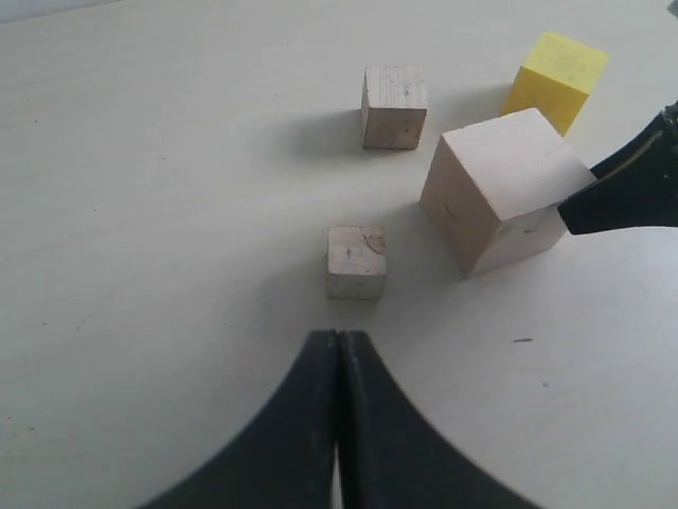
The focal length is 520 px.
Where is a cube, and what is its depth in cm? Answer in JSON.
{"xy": [502, 172], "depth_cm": 34.8}
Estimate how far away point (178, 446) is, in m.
0.322
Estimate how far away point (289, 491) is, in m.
0.061
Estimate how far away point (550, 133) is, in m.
0.370
